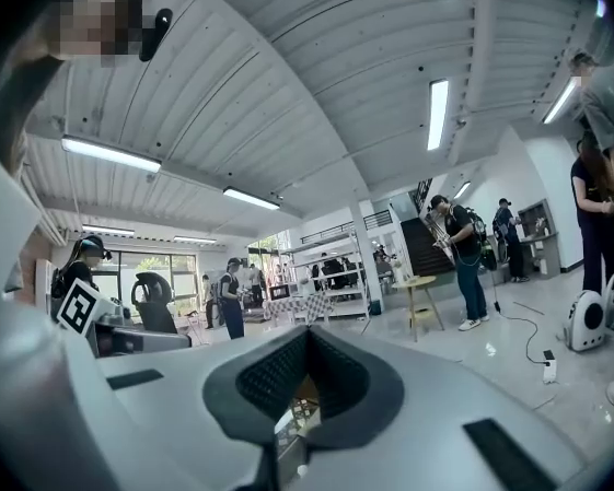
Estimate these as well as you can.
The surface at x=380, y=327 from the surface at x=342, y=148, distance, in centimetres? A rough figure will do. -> I get 279 centimetres.
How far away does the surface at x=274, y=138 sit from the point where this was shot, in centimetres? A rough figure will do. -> Around 195 centimetres.
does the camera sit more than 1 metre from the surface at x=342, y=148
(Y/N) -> Y
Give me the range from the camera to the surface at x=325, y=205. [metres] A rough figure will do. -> 4.18 metres.
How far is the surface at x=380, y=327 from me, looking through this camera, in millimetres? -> The camera is 2348 millimetres from the surface at x=380, y=327.
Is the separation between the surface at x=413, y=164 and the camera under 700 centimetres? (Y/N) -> Y
